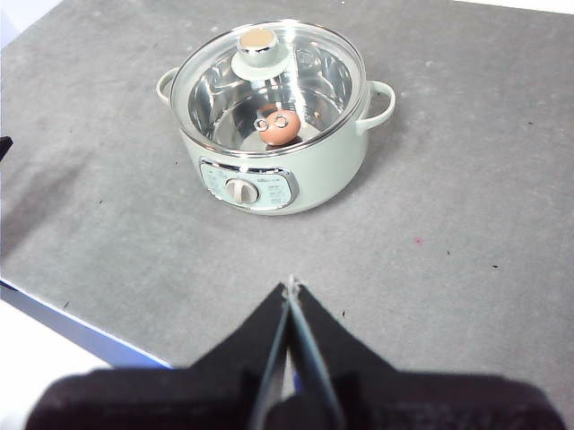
How broad is the pot?
Answer:
243 millimeters
Camera-to-pot range?
Answer:
473 millimeters
I'd like to know the distance between the pot near (305, 184) and the egg near (285, 125).
Answer:
101 millimeters
